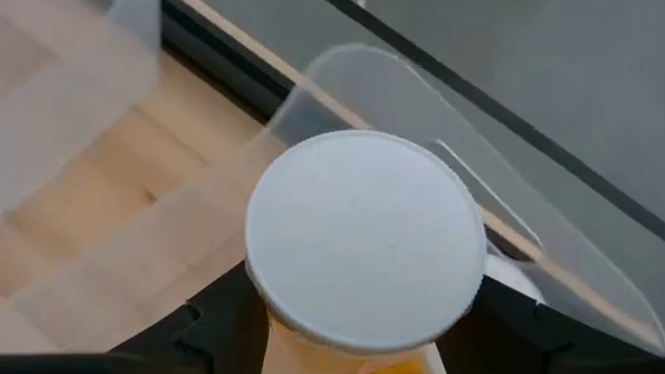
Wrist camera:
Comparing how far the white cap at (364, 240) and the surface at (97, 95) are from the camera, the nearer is the white cap at (364, 240).
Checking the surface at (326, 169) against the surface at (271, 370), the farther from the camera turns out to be the surface at (271, 370).
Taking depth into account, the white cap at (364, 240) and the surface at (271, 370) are 11.4 cm apart.
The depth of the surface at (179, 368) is 4.8 cm.
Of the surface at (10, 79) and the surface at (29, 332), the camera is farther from the surface at (10, 79).
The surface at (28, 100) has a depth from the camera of 18.7 cm.
